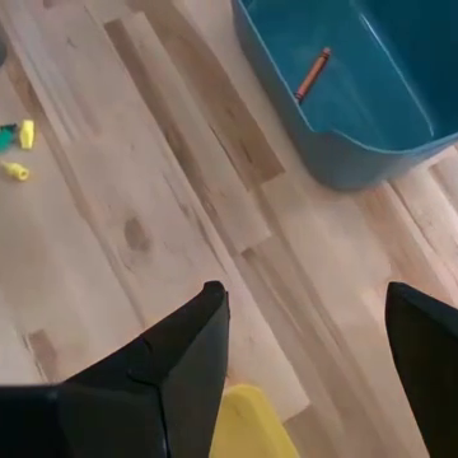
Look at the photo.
Shifting the gripper to the camera's right: is that moving closer to the orange crayon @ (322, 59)? -> Yes
In the camera's view, which direction should the gripper travel to get farther from the orange crayon, left or right? -> Left
